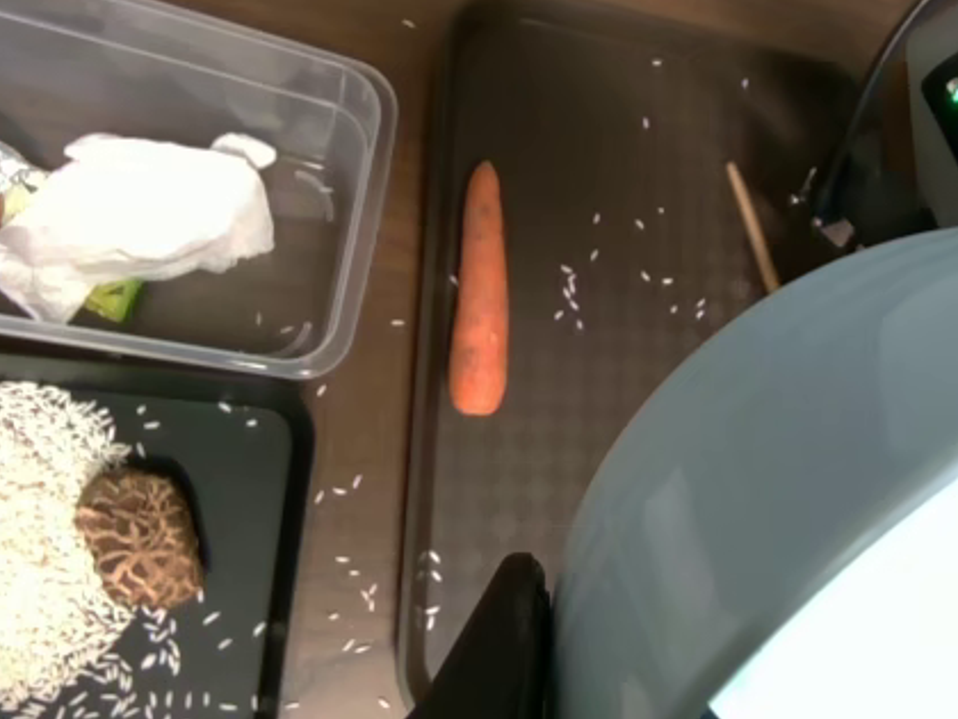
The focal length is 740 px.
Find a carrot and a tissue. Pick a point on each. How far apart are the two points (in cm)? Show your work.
Carrot: pixel (480, 320), depth: about 37.1 cm
Tissue: pixel (144, 213), depth: about 32.8 cm
Difference across the image: about 15.3 cm
Depth difference = 37.1 - 32.8 = 4.3 cm
Straight-line distance = sqrt(difference across the image^2 + depth difference^2) = sqrt(15.3^2 + 4.3^2) = 15.9 cm
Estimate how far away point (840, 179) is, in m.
0.379
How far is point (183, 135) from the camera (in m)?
0.355
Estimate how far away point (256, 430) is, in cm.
35.0
